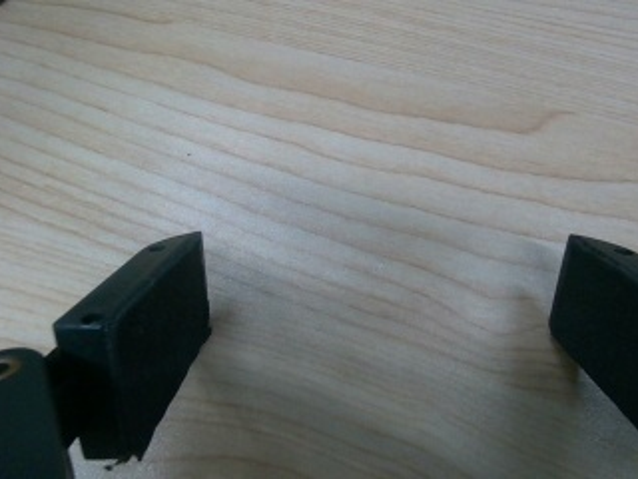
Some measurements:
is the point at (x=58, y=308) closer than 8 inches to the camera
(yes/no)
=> yes
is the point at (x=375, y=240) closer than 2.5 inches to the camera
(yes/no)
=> no
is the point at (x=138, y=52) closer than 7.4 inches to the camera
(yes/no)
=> yes
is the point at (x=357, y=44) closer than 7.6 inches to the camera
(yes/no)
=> yes
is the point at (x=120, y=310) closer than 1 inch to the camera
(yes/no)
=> no
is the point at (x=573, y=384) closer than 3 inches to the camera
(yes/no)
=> no
